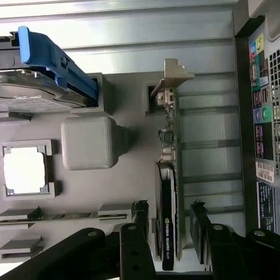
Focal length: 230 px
**Question:** How far is the gpu @ (168,227) from where the picture was taken? Answer in a sentence.
**Answer:** Measured from the camera, the gpu @ (168,227) is 19.0 cm away.

**Question:** Which of the blue carrier @ (53,55) and the surface at (60,32) is at the greater distance from the camera? Answer in a sentence.
**Answer:** Of the two, the blue carrier @ (53,55) and the surface at (60,32), the farther is the surface at (60,32).

**Question:** At what distance from the camera does the surface at (118,69) appear? Answer in a sentence.
**Answer:** The z-distance from the camera to the surface at (118,69) is 27.1 cm.

